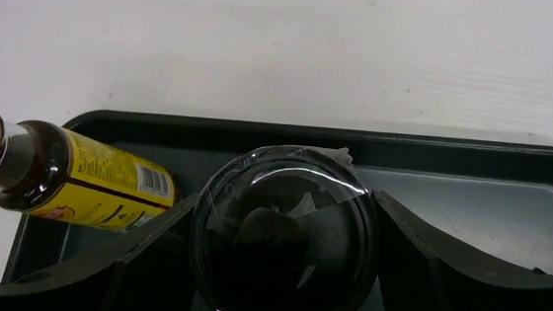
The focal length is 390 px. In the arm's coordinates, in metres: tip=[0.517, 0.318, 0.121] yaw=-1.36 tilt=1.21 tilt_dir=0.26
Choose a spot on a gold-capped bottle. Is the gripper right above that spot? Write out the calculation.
Gold-capped bottle: at (47, 172)
Going straight down, the gripper lands at: (287, 201)
Gap right in the picture: about -0.090 m
Gap up in the picture: about 0.011 m
Picture right, in the arm's axes = (cos(yaw), sin(yaw)) = (cos(-1.36), sin(-1.36)) = (0.209, -0.978)
Picture up, in the arm's axes = (-sin(yaw), cos(yaw)) = (0.978, 0.209)
Move = gap right * picture right + gap up * picture up = -0.090 * (0.209, -0.978) + 0.011 * (0.978, 0.209) = (-0.008, 0.090) m
Goal = tip + move = (0.517, 0.318) + (-0.008, 0.090) = (0.509, 0.408) m
Length of the move = sqrt((-0.008)^2 + 0.090^2) = 0.090 m
Lined up (within 0.02 m)? 0.090 >= 0.02, so no
